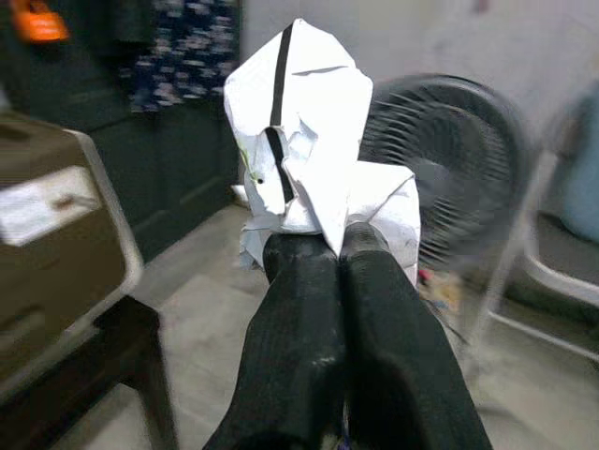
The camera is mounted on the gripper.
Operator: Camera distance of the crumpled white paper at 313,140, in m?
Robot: 0.087 meters.
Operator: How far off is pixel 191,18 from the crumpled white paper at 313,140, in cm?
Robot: 110.4 centimeters.
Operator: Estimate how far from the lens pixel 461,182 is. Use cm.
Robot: 48.0 centimeters.
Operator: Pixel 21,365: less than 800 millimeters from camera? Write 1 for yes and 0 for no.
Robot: 1
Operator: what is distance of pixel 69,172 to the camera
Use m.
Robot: 0.410 meters.
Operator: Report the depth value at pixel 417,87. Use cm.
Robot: 46.1 centimeters.
